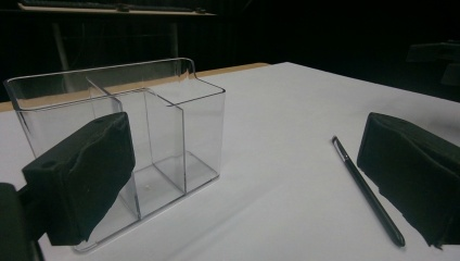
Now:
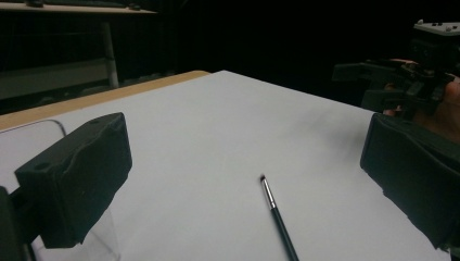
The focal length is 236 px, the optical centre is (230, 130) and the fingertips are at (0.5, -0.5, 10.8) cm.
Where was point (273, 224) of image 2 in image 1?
[348, 171]
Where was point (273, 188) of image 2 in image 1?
[345, 148]
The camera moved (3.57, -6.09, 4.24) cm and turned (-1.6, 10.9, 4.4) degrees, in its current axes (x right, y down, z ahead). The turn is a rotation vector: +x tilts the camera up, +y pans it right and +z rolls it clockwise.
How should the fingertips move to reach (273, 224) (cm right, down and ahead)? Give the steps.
Match in image 1: (348, 171)
Lens distortion: small
Corrected for the turn = (348, 171) rotated by (1.6, -10.9, -4.4) degrees = (298, 155)
Parallax in y = 155 - 224 = -69 px
Pixels from centre = 155 - 130 = 25 px
Depth = (focal length * move down - pixels from centre * move ahead) / parallax = (236 * (-6.09) - 25 * 4.24) / (-69) = (-1437.24 - 106) / (-69) = -1543.24 / (-69) = 22.4 cm
Right of the camera = (x - centre x) * depth / focal length = (273 - 230) * 22.4 / 236 = 4.1 cm
Down from the camera = (y - centre y) * depth / focal length = (224 - 130) * 22.4 / 236 = 8.9 cm
From the fingertips = (right, down, depth) - fingertips = (4.1, 8.9, 22.4) - (0.5, -0.5, 10.8) = (3.6, 9.4, 11.6) cm
Would the fingertips close on that exact spot? no
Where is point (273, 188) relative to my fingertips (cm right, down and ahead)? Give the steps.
Match in image 1: (345, 148)
Lens distortion: small
Corrected for the turn = (345, 148) rotated by (1.6, -10.9, -4.4) degrees = (294, 134)
Parallax in y = 134 - 188 = -54 px
Pixels from centre = 134 - 130 = 4 px
Depth = (focal length * move down - pixels from centre * move ahead) / parallax = (236 * (-6.09) - 4 * 4.24) / (-54) = (-1437.24 - 16.96) / (-54) = -1454.2 / (-54) = 26.9 cm
Right of the camera = (x - centre x) * depth / focal length = (273 - 230) * 26.9 / 236 = 4.9 cm
Down from the camera = (y - centre y) * depth / focal length = (188 - 130) * 26.9 / 236 = 6.6 cm
From the fingertips = (right, down, depth) - fingertips = (4.9, 6.6, 26.9) - (0.5, -0.5, 10.8) = (4.4, 7.1, 16.1) cm
Would the fingertips close on that exact spot? no
